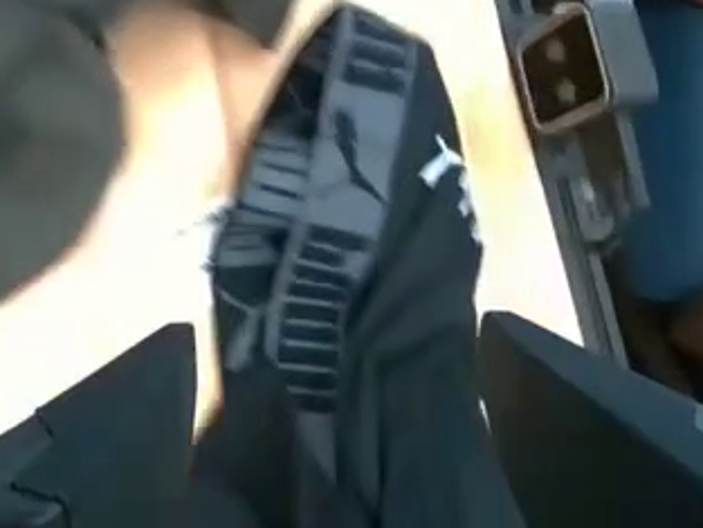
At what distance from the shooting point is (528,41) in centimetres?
33.0

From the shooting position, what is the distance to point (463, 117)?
336 mm

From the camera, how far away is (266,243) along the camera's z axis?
0.273 m

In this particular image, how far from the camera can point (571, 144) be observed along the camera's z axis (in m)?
0.329

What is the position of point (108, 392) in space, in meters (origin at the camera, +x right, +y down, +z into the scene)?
(-0.026, 0.013, 0.075)

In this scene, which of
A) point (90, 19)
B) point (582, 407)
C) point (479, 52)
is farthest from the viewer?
point (479, 52)

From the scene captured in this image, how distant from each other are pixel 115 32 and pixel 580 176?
0.686 ft

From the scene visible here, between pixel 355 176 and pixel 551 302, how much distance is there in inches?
4.86

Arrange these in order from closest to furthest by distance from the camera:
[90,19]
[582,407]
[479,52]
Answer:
1. [582,407]
2. [90,19]
3. [479,52]

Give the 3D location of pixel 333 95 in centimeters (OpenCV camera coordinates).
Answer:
(-0.7, -6.1, 26.2)

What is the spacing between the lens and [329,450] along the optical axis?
0.270 m

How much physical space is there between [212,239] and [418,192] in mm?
81

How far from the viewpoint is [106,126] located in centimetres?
25.8

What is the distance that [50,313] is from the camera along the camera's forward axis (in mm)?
253

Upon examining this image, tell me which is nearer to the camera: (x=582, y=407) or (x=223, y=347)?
(x=582, y=407)

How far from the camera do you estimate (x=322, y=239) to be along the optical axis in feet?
0.875

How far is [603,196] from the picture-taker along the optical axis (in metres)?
0.327

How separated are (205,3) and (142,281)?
4.75 inches

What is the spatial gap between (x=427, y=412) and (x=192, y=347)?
18.4 centimetres

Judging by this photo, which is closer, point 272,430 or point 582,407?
point 582,407

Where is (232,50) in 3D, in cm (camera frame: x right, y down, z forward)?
(-5.0, -8.9, 29.7)

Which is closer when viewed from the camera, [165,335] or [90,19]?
[165,335]

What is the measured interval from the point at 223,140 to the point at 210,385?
97 millimetres
